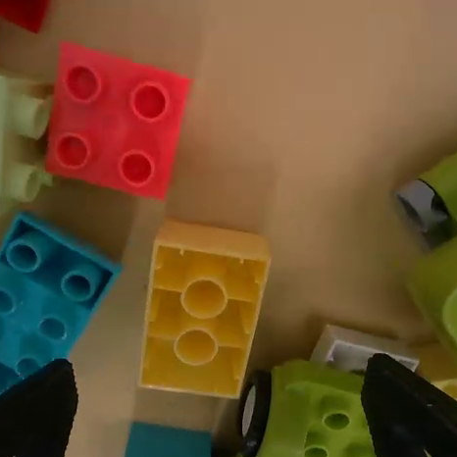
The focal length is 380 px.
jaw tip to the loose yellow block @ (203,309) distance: 2.3 centimetres
